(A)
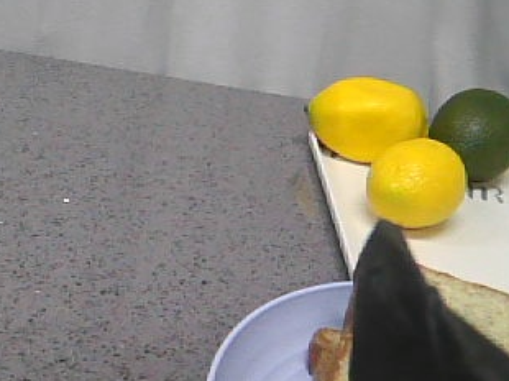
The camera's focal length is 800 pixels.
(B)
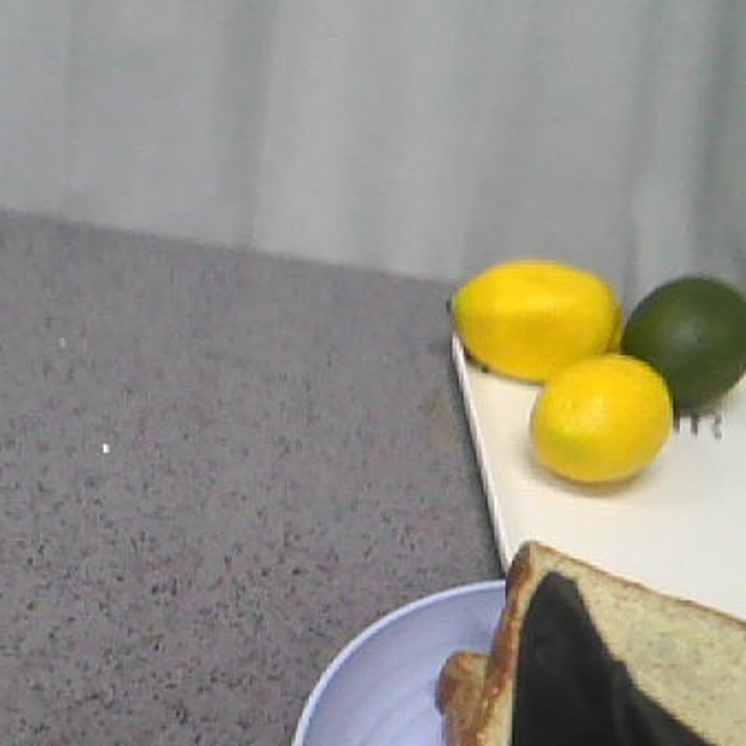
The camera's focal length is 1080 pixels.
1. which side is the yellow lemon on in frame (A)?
right
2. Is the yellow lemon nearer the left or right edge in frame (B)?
right
